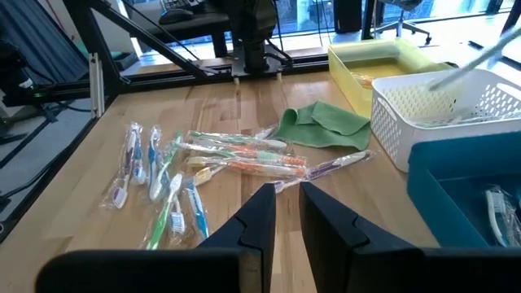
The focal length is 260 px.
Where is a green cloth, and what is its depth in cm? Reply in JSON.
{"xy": [319, 125], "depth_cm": 47.5}
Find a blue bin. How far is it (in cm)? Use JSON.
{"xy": [458, 165], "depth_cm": 34.6}
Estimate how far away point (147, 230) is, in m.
0.34
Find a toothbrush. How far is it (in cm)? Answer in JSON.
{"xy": [120, 194], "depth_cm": 38.0}
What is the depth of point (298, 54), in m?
0.74
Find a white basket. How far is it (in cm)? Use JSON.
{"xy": [420, 115], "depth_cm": 46.3}
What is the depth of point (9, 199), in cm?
39.2
